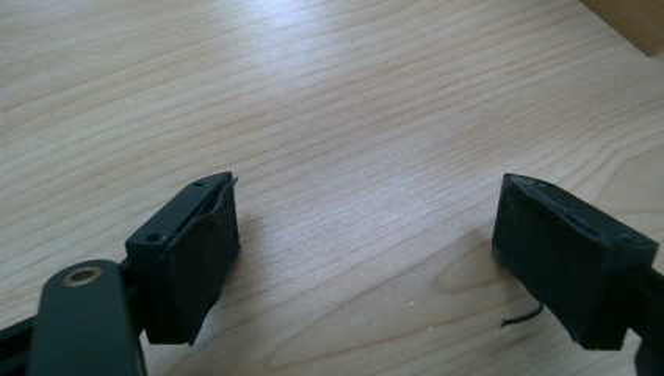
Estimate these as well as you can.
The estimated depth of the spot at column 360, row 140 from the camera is 5 inches.
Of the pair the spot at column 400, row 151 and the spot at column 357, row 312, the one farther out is the spot at column 400, row 151.
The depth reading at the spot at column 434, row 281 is 4 inches.
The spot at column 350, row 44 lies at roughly 6 inches from the camera.
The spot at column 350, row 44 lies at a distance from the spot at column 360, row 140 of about 2 inches.
